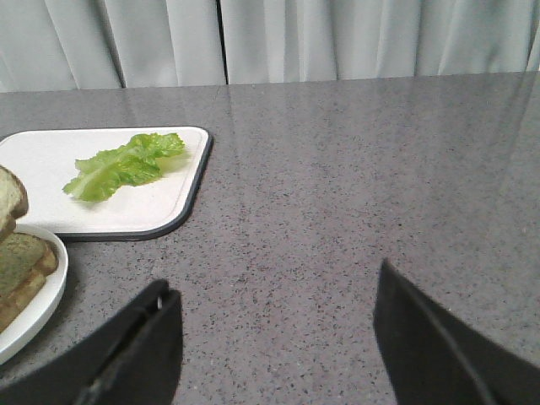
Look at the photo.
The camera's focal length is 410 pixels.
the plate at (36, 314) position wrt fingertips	19.1 cm to the left; 14.0 cm down; 18.4 cm forward
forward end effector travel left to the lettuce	37.9 cm
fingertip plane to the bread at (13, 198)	21.7 cm
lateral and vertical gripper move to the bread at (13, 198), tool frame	21.0 cm to the left; 5.3 cm down
